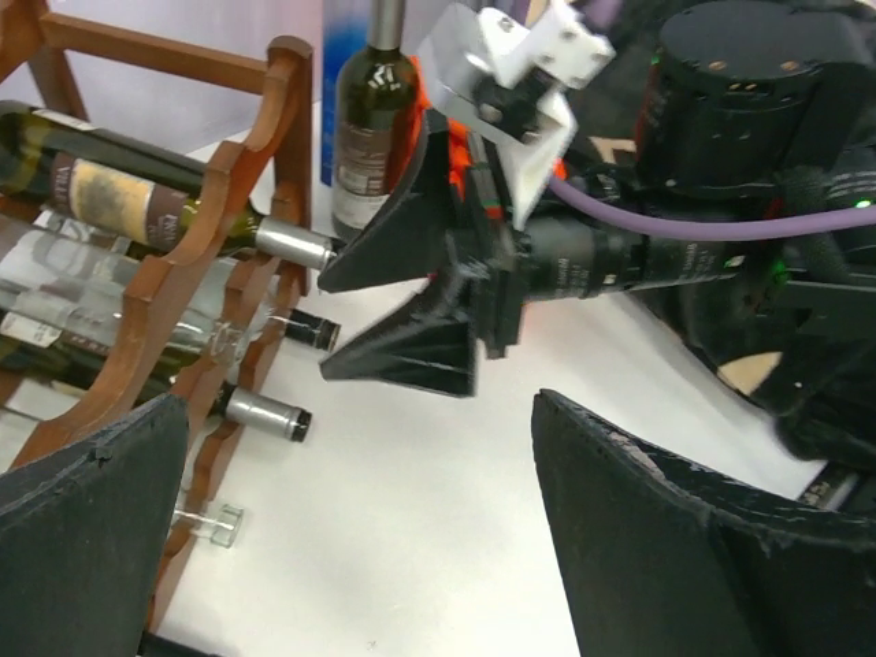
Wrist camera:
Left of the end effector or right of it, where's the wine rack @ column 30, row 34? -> left
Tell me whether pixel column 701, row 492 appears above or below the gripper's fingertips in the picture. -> below
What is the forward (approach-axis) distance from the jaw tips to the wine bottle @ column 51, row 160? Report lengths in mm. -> approx. 294 millimetres
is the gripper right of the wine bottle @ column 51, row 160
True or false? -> true
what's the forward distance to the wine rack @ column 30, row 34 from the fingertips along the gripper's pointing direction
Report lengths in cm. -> approx. 36.0 centimetres
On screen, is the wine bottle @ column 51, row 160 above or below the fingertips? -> above
